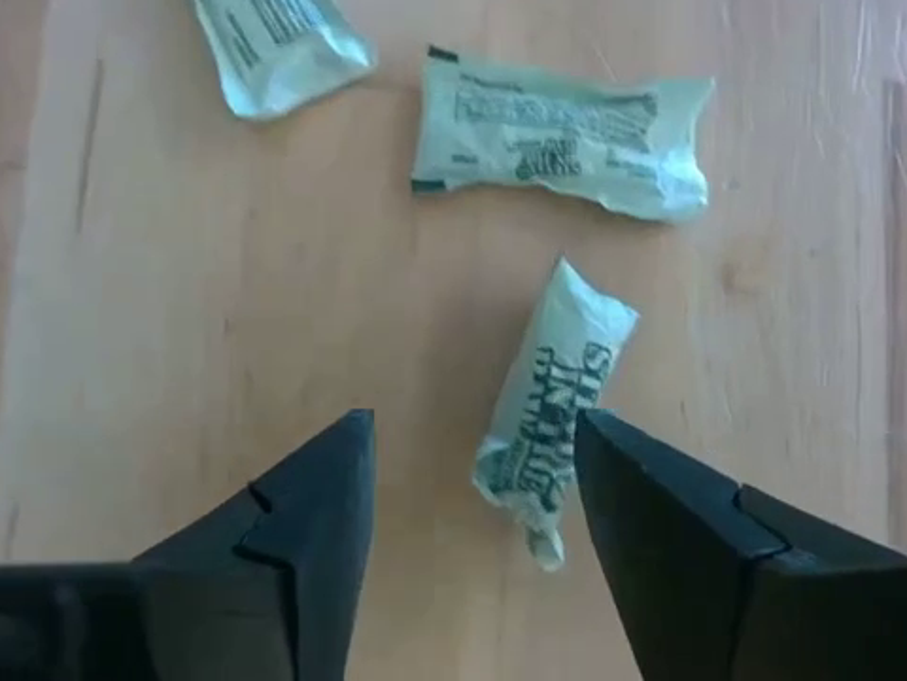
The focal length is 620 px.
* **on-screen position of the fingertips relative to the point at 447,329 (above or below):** below
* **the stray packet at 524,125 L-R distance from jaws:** 0.008 m right
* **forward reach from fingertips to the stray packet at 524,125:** 0.030 m
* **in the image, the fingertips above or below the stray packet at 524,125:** below
